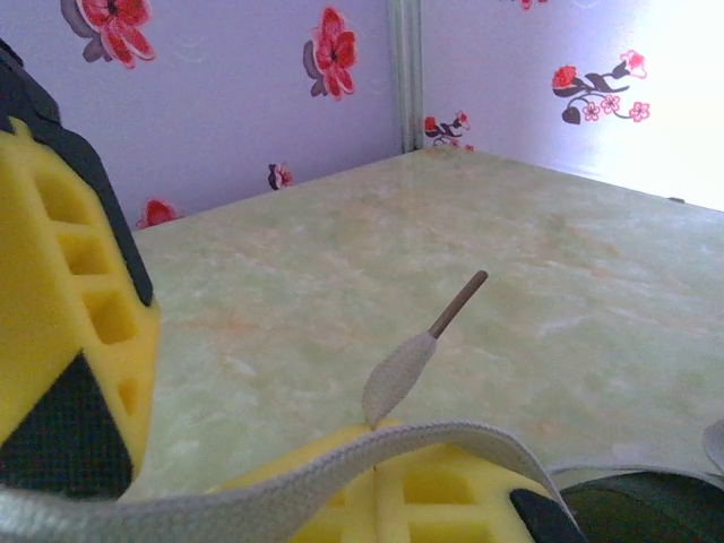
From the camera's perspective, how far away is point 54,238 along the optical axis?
7.4 cm

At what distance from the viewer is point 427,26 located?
639 mm

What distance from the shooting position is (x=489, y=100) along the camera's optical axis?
1.929 ft

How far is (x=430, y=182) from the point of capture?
537mm

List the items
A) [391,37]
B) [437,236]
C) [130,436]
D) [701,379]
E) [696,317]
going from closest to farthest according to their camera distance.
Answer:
1. [130,436]
2. [701,379]
3. [696,317]
4. [437,236]
5. [391,37]

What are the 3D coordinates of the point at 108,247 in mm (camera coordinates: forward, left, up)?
(86, 51, 5)

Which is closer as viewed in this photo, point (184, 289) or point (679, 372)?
point (679, 372)

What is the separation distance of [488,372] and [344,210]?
28.0 centimetres

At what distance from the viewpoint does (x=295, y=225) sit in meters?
0.464

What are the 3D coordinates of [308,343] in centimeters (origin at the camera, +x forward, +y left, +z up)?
(29.3, 3.8, -4.7)

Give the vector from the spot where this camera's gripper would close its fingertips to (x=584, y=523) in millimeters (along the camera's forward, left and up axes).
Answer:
(50, -70, -46)

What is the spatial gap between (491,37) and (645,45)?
19.5 centimetres

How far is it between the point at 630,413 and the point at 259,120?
1.810ft

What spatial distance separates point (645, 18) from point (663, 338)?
1.054 ft

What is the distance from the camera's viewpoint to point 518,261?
357mm

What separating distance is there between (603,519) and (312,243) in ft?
1.069

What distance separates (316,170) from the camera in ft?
2.224

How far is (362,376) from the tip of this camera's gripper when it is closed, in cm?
17.1

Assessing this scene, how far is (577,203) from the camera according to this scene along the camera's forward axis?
44.6 cm

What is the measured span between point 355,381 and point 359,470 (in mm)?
192

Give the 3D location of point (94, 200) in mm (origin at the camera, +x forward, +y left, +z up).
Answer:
(89, 55, 14)

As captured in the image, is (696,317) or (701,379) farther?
(696,317)

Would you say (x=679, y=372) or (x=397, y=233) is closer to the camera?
(x=679, y=372)

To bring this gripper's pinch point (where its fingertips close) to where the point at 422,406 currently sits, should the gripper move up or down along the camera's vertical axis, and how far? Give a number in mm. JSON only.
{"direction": "down", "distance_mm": 36}

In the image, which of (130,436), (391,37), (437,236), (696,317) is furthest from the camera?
(391,37)

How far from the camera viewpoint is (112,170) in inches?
20.94

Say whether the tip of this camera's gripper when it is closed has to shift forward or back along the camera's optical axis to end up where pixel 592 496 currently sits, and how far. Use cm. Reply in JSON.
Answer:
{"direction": "forward", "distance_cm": 5.8}
